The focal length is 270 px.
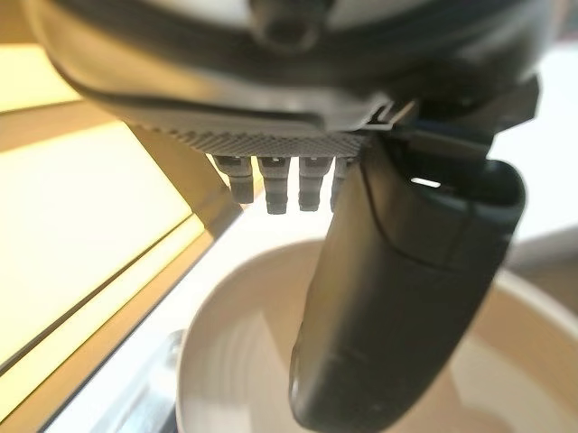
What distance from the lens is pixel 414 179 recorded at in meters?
0.055

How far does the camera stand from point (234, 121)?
70 mm

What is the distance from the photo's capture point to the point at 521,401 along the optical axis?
0.135m

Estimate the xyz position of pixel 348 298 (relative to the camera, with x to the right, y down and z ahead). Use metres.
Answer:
(0.012, 0.017, 0.068)

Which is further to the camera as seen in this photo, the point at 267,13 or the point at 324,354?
the point at 324,354

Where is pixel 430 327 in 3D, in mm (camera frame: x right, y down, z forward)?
(29, 22, 62)

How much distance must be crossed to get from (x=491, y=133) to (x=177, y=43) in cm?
6.2

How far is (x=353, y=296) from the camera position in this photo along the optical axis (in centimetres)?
6.6

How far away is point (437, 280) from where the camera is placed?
0.183 feet

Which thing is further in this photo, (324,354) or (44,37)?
(324,354)

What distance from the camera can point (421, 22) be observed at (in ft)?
0.145

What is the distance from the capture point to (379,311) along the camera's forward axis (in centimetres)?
6.3

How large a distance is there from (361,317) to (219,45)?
0.209ft

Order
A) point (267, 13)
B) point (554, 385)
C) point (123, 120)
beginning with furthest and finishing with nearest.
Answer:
point (554, 385)
point (123, 120)
point (267, 13)

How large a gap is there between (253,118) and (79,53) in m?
0.034

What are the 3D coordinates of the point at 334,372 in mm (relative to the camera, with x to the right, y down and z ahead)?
(9, 40, 77)

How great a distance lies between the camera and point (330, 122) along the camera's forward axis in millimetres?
66

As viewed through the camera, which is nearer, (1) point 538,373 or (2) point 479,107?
(2) point 479,107

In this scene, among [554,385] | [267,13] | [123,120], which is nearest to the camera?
[267,13]

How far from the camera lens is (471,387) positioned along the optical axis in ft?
0.496

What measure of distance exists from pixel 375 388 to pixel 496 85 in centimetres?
7.4

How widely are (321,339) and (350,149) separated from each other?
5.6 centimetres

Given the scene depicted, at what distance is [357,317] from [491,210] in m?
0.036
